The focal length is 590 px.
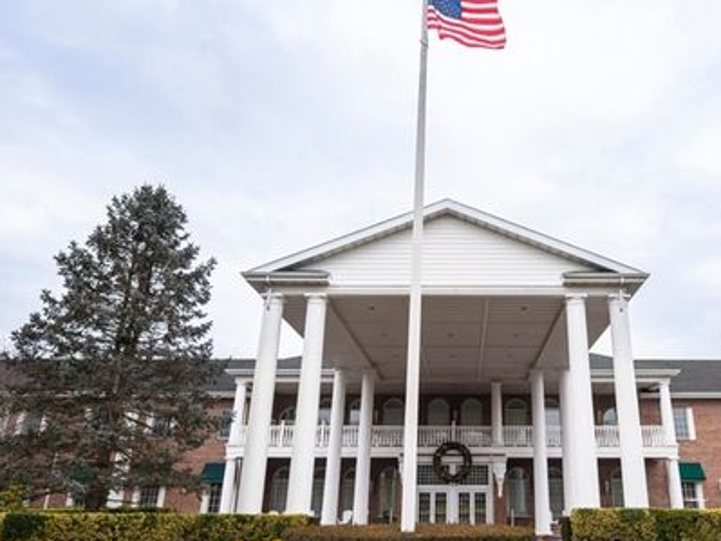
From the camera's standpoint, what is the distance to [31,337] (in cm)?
1967

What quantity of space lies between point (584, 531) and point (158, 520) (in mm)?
9676

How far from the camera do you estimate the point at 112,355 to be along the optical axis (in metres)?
19.7

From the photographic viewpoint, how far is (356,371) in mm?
25665

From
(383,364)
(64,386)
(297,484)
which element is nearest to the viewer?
(297,484)

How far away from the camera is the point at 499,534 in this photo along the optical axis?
7331 millimetres

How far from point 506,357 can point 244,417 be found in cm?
1223

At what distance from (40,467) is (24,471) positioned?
0.37m

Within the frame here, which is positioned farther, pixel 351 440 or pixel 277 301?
pixel 351 440

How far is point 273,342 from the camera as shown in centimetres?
1727

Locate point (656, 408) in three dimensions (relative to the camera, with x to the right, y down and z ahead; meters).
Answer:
(14.10, 6.58, 26.08)

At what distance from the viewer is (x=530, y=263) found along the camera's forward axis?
16.8 meters

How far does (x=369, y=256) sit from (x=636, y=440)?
9003mm

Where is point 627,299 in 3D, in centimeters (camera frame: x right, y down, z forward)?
(778, 86, 1609)

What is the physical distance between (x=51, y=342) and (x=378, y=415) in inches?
564

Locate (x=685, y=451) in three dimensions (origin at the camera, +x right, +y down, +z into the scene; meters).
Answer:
(15.23, 8.53, 25.43)

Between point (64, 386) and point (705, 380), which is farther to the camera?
point (705, 380)

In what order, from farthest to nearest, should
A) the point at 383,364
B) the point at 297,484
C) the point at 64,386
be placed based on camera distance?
the point at 383,364
the point at 64,386
the point at 297,484

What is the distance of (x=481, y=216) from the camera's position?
17.2m

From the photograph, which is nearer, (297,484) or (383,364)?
(297,484)

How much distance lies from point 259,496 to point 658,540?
385 inches

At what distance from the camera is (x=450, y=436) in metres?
25.8

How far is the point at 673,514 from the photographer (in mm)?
12810
